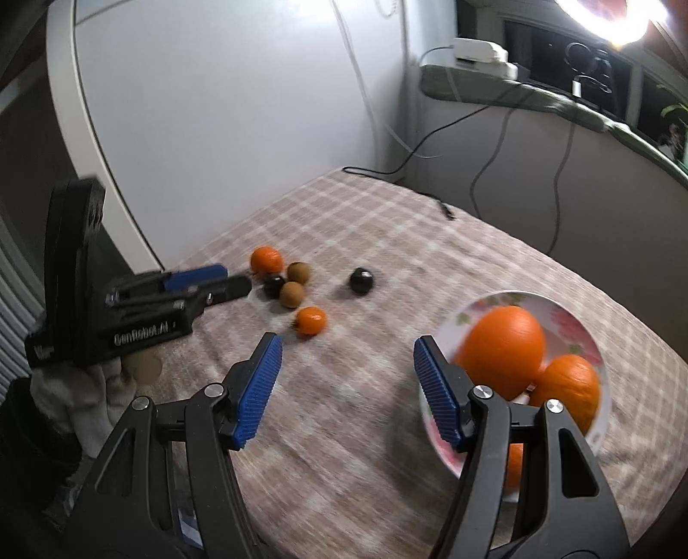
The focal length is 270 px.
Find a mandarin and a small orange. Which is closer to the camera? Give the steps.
Mandarin: at (267, 259), depth ≈ 27.1 cm
Small orange: at (311, 320), depth ≈ 22.4 cm
Comparison: 22.4 < 27.1
Closer to the camera: small orange
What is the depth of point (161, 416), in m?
0.06
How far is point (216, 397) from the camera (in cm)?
6.8
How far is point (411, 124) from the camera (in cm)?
57.2
